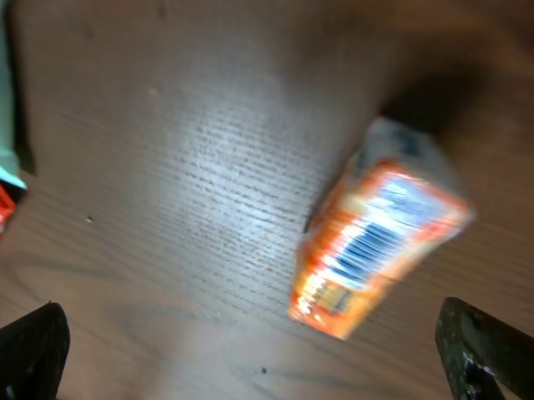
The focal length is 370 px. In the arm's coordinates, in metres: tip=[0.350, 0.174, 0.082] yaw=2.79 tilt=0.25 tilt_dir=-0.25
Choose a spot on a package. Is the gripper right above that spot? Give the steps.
Package: at (395, 208)
Going straight down, the gripper lands at: (293, 191)
Error right in the picture ~ 0.037 m
Error up in the picture ~ 0.024 m, ignoring height (the point only appears below the landing spot because of the viewpoint)
Picture right, in the arm's axes = (cos(yaw), sin(yaw)) = (cos(2.79), sin(2.79)) = (-0.939, 0.344)
Picture up, in the arm's axes = (-sin(yaw), cos(yaw)) = (-0.344, -0.939)
Move = error right * picture right + error up * picture up = 0.037 * (-0.939, 0.344) + 0.024 * (-0.344, -0.939) = (-0.043, -0.010) m
Goal = tip + move = (0.350, 0.174) + (-0.043, -0.010) = (0.307, 0.164) m
Length of the move = sqrt((-0.043)**2 + (-0.010)**2) = 0.044 m
Lined up (within 0.02 m)? 0.044 >= 0.02, so no
